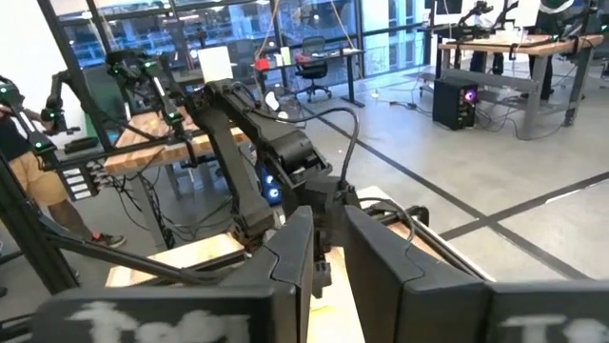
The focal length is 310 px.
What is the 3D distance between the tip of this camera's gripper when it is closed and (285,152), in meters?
0.331

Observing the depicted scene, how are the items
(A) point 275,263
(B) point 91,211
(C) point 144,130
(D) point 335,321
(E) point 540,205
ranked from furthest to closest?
1. (B) point 91,211
2. (E) point 540,205
3. (C) point 144,130
4. (D) point 335,321
5. (A) point 275,263

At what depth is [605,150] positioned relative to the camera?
2601 millimetres

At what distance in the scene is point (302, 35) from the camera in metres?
4.731

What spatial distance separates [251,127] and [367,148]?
2971 mm

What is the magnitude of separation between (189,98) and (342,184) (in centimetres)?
34.2

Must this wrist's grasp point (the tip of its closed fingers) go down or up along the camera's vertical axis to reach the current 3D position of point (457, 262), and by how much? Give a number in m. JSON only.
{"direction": "down", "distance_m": 0.172}

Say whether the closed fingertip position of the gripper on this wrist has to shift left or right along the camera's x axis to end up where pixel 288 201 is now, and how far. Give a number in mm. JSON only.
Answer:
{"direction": "left", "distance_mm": 32}

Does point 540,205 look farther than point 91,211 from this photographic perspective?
No

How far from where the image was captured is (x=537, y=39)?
2.812 metres

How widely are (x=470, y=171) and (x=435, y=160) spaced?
0.330 metres

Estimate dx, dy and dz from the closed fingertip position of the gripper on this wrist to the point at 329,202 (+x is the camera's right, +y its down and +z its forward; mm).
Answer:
(24, 25, 292)

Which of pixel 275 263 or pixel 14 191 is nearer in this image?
pixel 275 263

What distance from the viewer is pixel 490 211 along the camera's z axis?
2.100 meters

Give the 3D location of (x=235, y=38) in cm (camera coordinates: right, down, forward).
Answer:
(-96.9, -186.8, 442.8)

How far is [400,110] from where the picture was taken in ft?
14.209

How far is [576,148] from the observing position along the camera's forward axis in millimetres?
2708

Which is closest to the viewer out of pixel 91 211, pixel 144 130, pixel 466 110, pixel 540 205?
pixel 144 130

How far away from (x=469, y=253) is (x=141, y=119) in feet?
7.590

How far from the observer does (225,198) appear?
2.418 meters

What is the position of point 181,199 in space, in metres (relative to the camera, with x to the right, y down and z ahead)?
(-1.008, 0.252, 2.560)

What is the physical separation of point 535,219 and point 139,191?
2.365m

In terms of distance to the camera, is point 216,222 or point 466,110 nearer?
point 216,222

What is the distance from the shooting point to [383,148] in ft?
10.744

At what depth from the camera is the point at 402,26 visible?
5020 millimetres

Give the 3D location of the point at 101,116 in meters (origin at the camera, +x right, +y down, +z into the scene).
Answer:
(-1.082, -0.280, 1.648)

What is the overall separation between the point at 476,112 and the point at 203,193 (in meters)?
3.048
